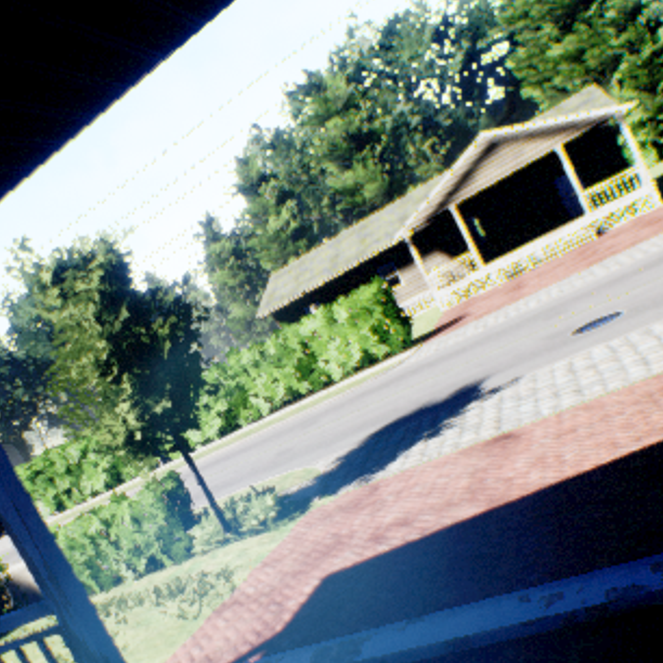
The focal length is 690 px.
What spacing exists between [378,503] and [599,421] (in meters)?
3.40

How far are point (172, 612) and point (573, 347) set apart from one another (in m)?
10.6

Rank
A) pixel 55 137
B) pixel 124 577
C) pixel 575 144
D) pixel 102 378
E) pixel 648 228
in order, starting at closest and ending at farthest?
1. pixel 55 137
2. pixel 102 378
3. pixel 124 577
4. pixel 648 228
5. pixel 575 144

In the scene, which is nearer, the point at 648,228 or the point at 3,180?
the point at 3,180

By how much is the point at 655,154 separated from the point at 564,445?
6383 cm

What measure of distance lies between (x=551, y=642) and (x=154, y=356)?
994 centimetres

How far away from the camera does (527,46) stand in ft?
277

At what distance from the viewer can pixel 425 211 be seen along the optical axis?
37548 mm

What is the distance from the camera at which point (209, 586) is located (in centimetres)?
1054

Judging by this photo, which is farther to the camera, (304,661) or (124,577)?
(124,577)

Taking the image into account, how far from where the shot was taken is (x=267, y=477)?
60.5 ft

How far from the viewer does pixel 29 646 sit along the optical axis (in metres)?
10.3

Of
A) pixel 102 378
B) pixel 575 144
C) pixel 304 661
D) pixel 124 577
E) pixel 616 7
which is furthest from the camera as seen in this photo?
pixel 616 7

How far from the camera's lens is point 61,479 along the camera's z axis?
34.5 metres

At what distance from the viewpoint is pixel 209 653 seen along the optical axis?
7.46 m

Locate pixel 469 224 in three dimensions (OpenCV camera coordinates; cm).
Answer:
(873, -676, 5193)

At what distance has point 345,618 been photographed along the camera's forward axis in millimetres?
6878

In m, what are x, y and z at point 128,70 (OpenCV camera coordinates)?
(-1.04, -1.28, 3.59)

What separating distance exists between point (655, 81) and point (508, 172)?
1315 inches

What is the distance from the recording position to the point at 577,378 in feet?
45.1

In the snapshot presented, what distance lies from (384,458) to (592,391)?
402 cm

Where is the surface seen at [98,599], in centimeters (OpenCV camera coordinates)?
(-506, 583, 1379)
